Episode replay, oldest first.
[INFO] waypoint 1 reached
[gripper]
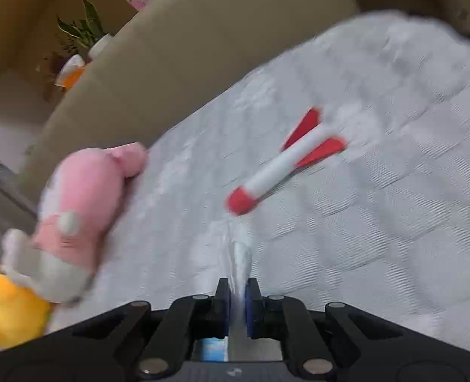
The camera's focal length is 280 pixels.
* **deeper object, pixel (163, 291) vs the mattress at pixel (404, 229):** pixel (163, 291)
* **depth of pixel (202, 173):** 526 mm
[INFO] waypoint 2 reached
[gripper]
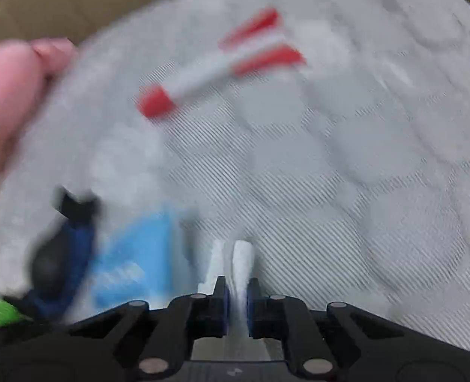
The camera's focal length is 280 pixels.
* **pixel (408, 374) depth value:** 43 mm
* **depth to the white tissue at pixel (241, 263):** 148 mm
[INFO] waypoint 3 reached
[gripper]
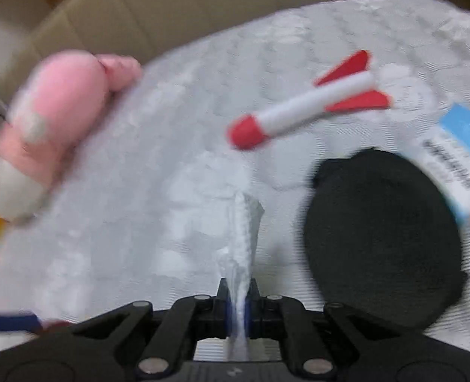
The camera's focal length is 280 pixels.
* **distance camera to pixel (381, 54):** 317 mm
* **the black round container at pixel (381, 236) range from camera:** 157 mm
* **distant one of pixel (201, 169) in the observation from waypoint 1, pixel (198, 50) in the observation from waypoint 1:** pixel (198, 50) in the observation from waypoint 1
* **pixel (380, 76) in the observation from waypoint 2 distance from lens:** 217 mm
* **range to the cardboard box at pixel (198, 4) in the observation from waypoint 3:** 596 mm
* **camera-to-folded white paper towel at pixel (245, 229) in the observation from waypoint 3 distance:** 136 mm
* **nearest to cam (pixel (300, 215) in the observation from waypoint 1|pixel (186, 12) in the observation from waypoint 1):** pixel (300, 215) in the observation from waypoint 1
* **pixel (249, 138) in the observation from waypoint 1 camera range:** 499 mm
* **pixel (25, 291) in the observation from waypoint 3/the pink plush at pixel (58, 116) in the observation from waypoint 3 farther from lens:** the pink plush at pixel (58, 116) in the observation from waypoint 3
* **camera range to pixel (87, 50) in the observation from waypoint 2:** 573 mm
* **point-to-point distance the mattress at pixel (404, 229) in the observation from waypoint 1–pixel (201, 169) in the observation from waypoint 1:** 392 mm
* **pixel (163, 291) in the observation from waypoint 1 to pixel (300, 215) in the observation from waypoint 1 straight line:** 230 mm
